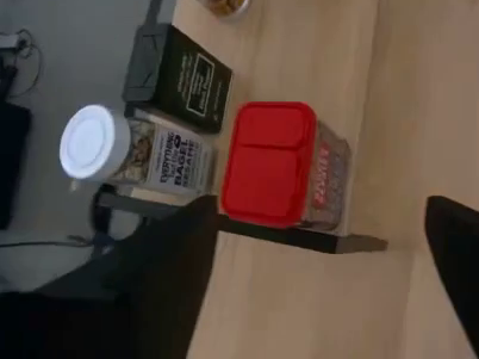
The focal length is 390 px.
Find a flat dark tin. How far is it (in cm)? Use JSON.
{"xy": [181, 80], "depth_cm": 26.4}
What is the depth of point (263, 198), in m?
0.196
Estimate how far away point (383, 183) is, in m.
0.400
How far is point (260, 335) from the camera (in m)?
0.416
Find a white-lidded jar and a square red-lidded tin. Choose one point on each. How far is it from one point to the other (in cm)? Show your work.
White-lidded jar: at (94, 144), depth ≈ 21.6 cm
Square red-lidded tin: at (275, 162), depth ≈ 19.9 cm
Offset across the image ≈ 10.3 cm
Depth offset = 21.6 - 19.9 = 1.7 cm
Straight-line distance = √(offset across the image² + depth offset²) = √(10.3² + 1.7²) = 10.4 cm
